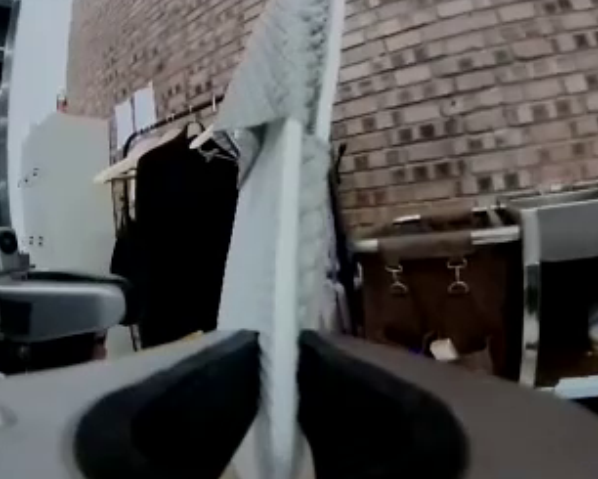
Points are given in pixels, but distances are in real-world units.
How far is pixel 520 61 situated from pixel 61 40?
3353 mm

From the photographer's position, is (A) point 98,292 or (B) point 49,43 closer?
(A) point 98,292

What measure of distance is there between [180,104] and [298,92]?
4.818 feet

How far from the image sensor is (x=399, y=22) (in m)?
0.786

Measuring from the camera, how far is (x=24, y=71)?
1.659 meters

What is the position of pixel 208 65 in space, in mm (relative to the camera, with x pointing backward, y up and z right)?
(-1189, 802, -422)

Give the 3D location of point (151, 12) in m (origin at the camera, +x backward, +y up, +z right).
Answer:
(-1.329, 1.333, -0.884)

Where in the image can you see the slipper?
(286, 257)

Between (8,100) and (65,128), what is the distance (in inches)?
40.42

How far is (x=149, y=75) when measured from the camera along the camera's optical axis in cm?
140.5

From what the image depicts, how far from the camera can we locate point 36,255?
1.634 m

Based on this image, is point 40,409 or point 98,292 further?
point 98,292

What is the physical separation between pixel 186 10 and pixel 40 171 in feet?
4.416

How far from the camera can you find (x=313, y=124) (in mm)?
114

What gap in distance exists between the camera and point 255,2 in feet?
3.314

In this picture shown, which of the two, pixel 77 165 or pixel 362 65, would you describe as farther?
pixel 77 165

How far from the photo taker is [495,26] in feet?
2.164

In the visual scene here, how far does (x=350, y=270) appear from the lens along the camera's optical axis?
0.784 metres
